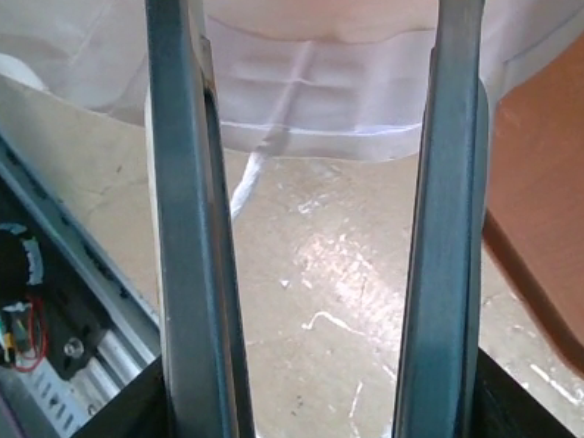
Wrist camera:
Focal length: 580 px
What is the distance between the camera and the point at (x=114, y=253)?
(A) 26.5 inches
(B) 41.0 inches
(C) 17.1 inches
(C) 17.1 inches
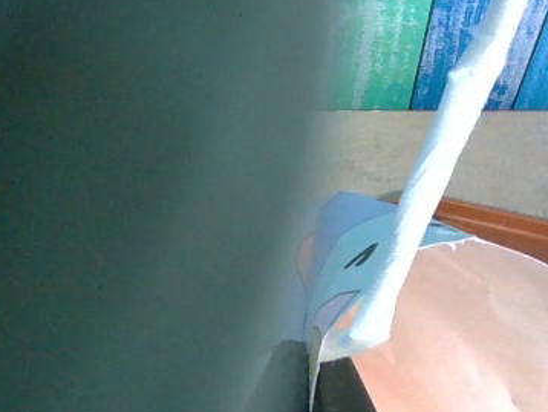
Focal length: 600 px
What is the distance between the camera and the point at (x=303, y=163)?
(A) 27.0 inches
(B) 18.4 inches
(B) 18.4 inches
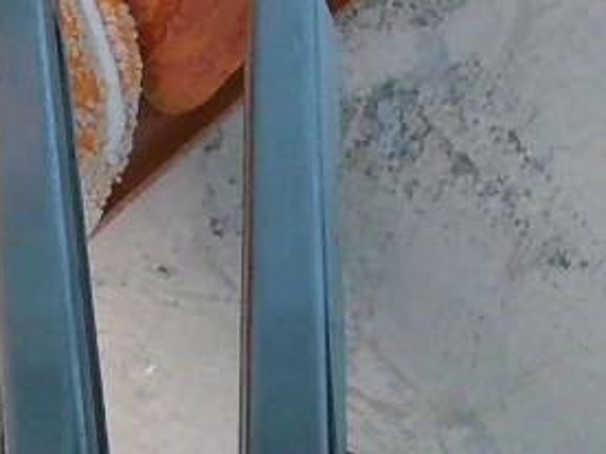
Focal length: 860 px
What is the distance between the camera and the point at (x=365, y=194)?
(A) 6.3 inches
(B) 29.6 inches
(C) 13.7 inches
(C) 13.7 inches
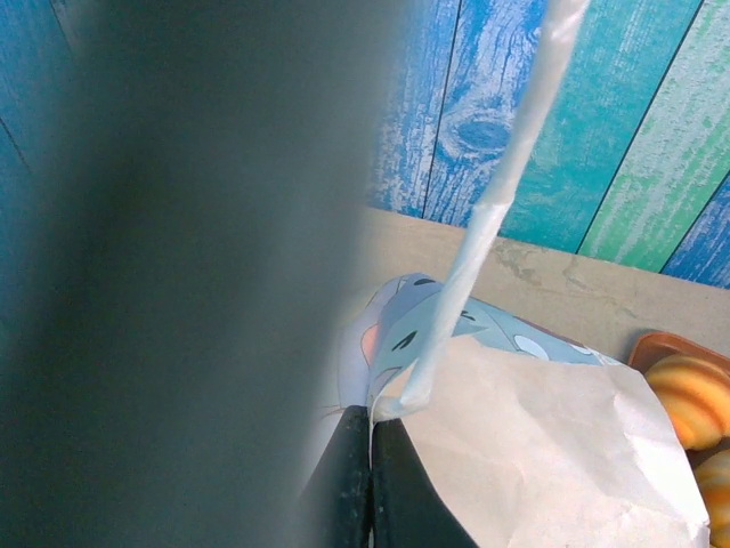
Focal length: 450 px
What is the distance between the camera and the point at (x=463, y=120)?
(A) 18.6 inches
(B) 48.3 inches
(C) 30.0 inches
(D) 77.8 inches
(A) 18.6 inches
